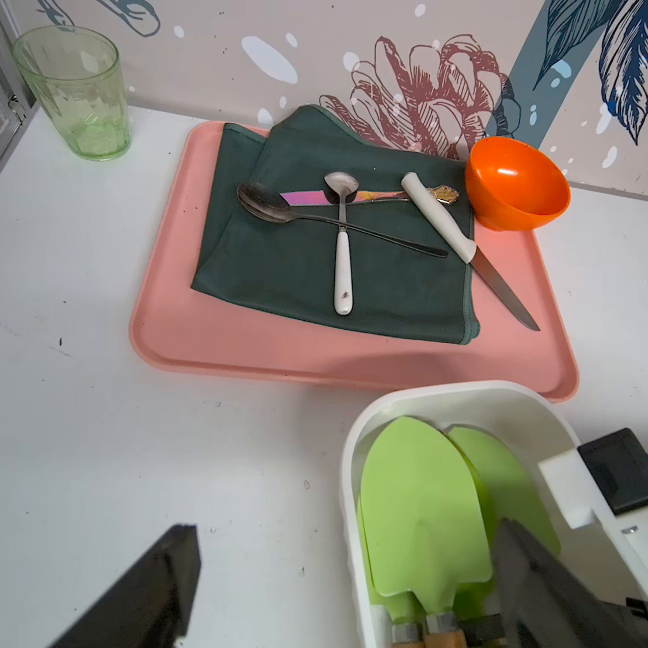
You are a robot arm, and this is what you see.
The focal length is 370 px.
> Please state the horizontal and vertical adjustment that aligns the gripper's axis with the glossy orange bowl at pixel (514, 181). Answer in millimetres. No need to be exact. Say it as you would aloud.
One hundred ninety-one millimetres right, then thirty-two millimetres up.
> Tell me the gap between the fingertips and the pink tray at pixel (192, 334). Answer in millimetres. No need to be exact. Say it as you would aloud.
Two hundred thirty-four millimetres.
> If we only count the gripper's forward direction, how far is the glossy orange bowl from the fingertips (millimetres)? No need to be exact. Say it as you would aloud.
Three hundred eighty-six millimetres.
